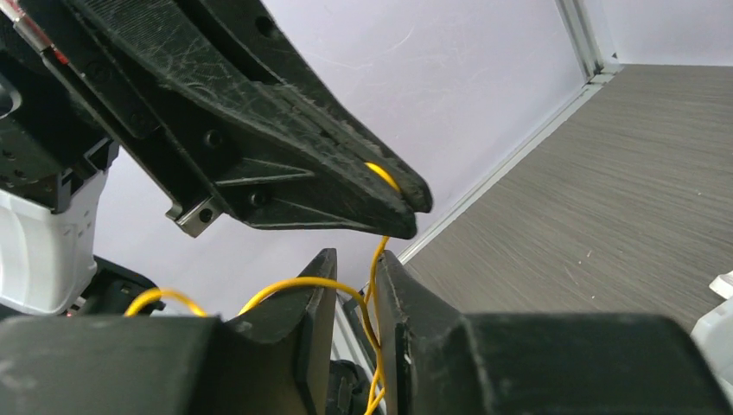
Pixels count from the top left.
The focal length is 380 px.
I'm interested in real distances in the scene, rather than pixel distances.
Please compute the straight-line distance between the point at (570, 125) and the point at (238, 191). 0.713 m
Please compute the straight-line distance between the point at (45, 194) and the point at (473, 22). 0.680 m
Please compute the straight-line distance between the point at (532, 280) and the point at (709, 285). 0.185 m
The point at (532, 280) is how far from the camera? 0.527 m
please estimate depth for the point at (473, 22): 0.670 m
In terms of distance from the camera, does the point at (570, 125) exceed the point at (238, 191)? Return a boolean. true
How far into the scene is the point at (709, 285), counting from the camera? 0.394 m
